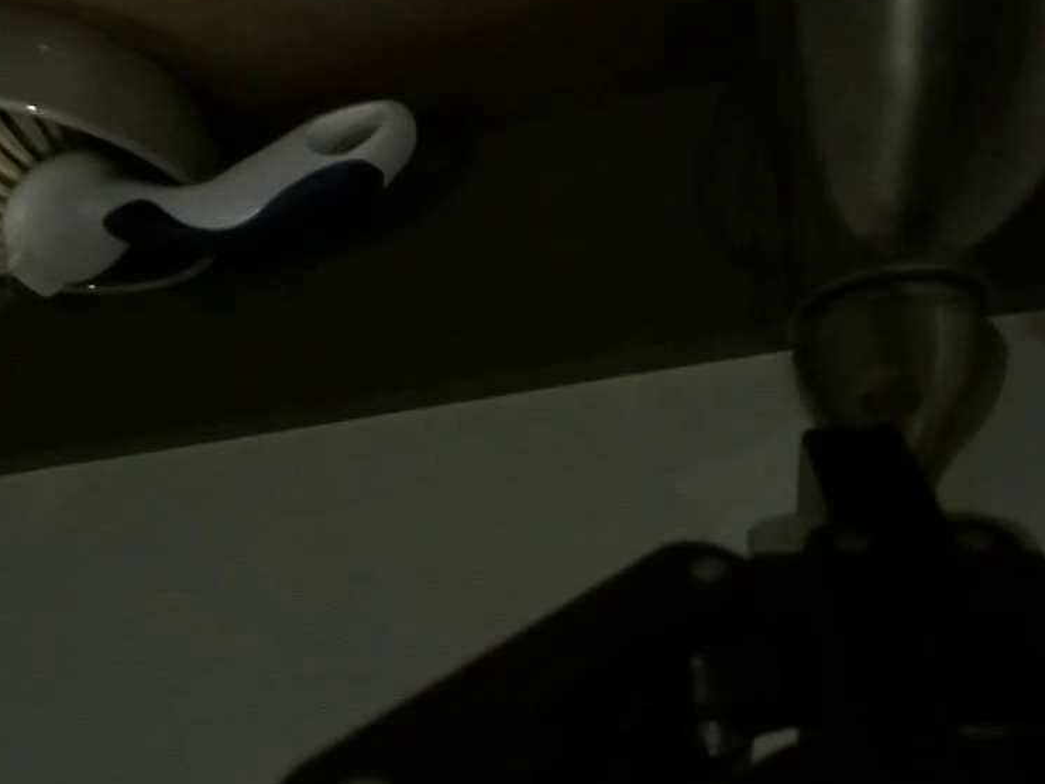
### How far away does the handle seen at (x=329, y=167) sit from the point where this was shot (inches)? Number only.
13.4

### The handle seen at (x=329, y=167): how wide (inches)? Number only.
1.0

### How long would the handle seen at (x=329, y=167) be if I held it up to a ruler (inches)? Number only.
4.2

